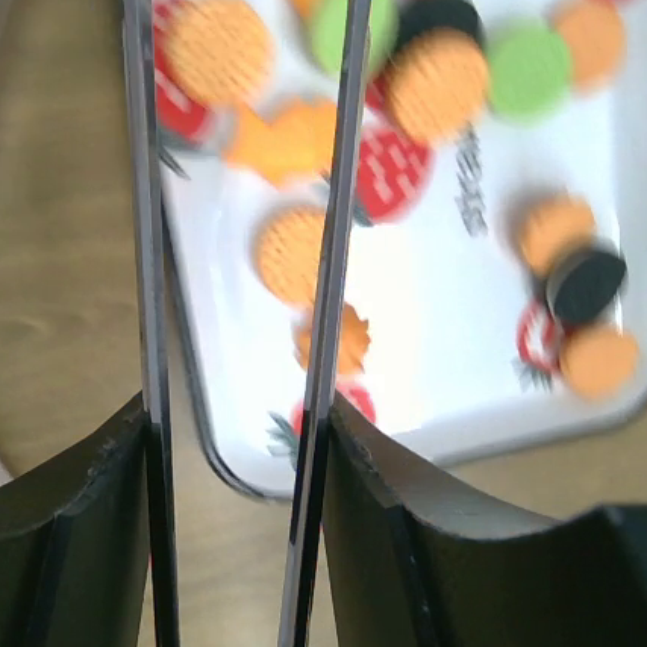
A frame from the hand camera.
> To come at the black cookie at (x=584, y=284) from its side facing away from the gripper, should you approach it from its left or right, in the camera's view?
right
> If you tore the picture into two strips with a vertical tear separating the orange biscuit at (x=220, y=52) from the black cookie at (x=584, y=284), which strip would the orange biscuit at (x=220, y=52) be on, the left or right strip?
left
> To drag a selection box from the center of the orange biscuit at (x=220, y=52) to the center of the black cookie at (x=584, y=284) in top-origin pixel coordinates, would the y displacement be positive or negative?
positive
